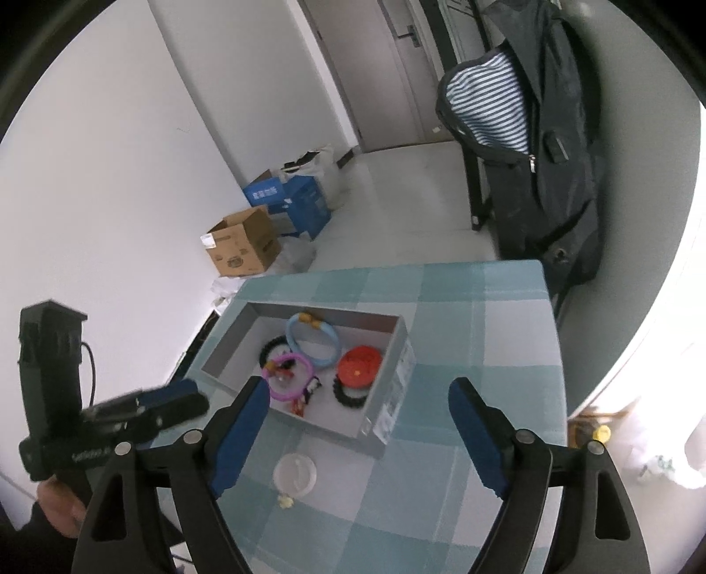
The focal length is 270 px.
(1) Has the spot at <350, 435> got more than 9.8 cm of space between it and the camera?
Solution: Yes
